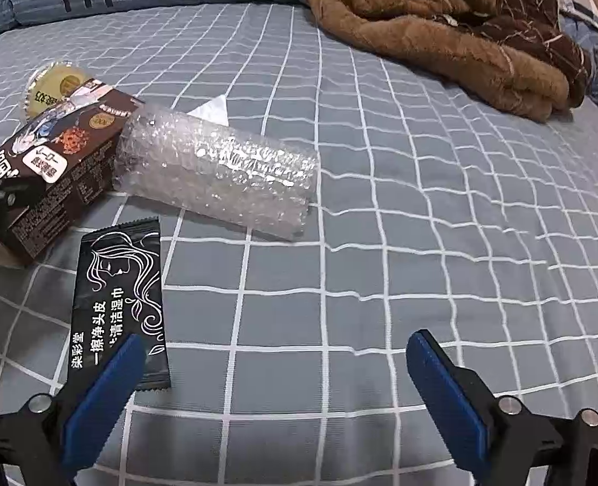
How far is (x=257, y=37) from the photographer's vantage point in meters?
0.479

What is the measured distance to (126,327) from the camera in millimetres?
165

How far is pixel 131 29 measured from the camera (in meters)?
0.494

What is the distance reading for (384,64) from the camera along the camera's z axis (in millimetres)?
457

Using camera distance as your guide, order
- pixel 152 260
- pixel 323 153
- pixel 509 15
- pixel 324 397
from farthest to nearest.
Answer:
pixel 509 15
pixel 323 153
pixel 152 260
pixel 324 397

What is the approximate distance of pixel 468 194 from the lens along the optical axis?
0.926 ft

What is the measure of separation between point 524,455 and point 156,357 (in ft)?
0.545

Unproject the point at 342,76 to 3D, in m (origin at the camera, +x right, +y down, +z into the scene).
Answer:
(0.061, -0.222, 0.403)

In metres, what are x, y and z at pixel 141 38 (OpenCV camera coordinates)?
(-0.275, -0.367, 0.460)

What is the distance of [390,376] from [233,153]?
0.168 m

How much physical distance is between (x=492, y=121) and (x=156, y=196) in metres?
0.430

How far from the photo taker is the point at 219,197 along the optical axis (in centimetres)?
21.3

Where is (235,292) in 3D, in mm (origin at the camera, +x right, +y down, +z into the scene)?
(-38, 29, 194)

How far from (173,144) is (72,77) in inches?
6.05

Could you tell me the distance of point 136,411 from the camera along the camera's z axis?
13.8cm

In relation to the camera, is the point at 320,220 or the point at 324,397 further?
the point at 320,220

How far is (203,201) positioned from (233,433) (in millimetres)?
146

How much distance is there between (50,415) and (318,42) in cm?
59.2

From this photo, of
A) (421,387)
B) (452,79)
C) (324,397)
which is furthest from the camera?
(452,79)

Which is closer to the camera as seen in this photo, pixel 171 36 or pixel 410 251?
pixel 410 251

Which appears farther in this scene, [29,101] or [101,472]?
[29,101]

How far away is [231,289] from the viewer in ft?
0.637

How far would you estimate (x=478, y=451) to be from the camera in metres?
0.059
